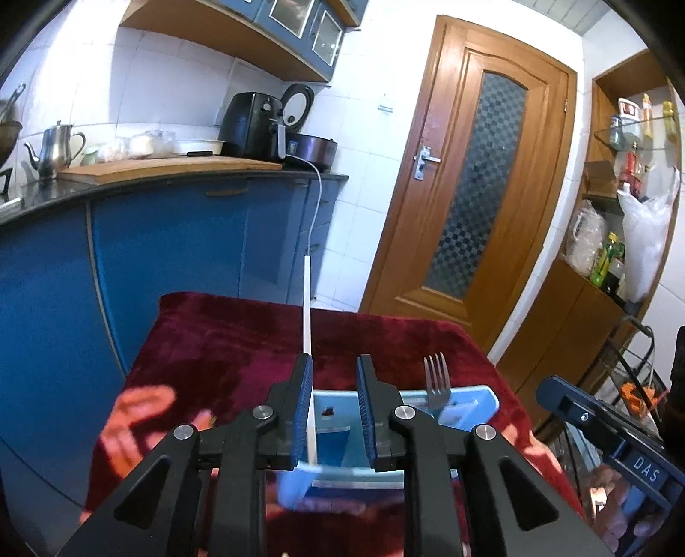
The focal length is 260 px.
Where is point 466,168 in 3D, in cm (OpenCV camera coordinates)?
(64.0, -61.7, 109.3)

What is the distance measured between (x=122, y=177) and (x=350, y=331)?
47.5 cm

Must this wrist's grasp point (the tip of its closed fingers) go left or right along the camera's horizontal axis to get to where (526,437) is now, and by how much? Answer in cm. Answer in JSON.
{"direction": "right", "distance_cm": 29.9}

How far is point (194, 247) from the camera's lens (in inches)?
22.17

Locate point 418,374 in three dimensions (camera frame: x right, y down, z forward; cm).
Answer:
(12.4, 12.3, 37.5)

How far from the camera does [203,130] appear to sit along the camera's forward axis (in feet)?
2.92

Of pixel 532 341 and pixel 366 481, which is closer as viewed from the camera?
pixel 366 481

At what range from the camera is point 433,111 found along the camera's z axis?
102.2 centimetres

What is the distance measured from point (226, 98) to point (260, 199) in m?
0.69

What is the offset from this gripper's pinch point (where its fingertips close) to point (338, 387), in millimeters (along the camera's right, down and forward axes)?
(2, 85, 191)

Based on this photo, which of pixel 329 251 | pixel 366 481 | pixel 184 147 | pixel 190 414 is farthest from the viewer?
pixel 329 251

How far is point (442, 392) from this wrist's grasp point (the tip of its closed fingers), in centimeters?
12.1

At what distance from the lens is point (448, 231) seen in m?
1.25

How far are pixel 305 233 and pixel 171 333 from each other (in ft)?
3.00

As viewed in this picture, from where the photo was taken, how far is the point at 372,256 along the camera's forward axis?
4.794 feet

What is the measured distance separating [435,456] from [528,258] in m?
1.49

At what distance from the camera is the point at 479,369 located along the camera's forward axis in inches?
15.87

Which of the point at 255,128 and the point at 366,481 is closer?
the point at 366,481

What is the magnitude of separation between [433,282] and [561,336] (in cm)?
76.0

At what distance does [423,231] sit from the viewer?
128.6 centimetres

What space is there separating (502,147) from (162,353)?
1.50m

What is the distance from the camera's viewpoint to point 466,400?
8.43 inches

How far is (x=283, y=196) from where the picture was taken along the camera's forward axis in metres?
0.87

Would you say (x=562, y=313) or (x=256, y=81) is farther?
(x=256, y=81)

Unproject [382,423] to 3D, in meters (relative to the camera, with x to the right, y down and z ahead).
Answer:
(0.014, 0.040, 0.073)

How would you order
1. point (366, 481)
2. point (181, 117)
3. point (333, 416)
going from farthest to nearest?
point (181, 117)
point (333, 416)
point (366, 481)

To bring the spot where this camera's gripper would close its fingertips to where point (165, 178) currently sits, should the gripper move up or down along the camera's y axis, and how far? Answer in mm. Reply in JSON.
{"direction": "up", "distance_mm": 251}
